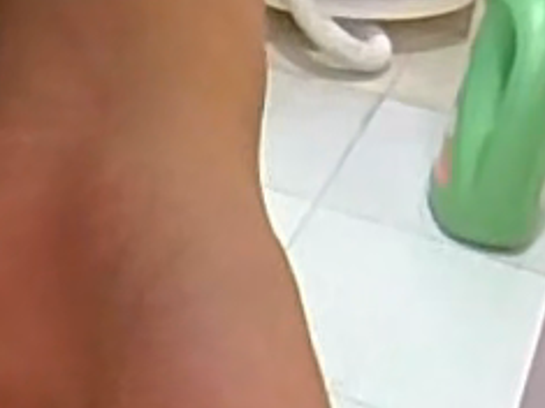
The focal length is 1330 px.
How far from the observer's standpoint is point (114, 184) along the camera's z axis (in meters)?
0.228

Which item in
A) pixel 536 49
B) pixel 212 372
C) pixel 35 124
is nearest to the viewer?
pixel 212 372

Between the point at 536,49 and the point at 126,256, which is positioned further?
the point at 536,49

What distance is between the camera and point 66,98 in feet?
0.781

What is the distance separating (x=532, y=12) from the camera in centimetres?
133.3

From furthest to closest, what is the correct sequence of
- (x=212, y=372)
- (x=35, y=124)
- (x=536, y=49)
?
(x=536, y=49) > (x=35, y=124) > (x=212, y=372)

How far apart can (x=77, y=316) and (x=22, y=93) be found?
45 millimetres

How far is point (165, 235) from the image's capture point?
0.223 meters

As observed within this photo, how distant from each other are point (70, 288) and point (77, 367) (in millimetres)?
14

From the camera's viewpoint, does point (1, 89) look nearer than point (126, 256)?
No

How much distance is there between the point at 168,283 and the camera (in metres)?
0.221

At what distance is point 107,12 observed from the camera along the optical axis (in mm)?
244

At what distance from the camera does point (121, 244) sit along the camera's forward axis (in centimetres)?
22.4

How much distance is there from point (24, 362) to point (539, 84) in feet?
3.809

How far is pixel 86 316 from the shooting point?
0.743 feet

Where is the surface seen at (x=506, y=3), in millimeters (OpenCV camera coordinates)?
(231, -199, 1340)

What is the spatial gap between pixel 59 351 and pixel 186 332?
2.6 cm

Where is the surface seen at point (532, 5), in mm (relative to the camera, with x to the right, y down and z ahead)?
(255, -196, 1337)

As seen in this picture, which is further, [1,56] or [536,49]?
[536,49]

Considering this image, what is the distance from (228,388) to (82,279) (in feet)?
0.105

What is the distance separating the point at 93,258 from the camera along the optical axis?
0.225 m

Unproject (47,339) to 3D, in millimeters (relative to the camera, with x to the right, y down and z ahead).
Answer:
(-39, 24, 232)
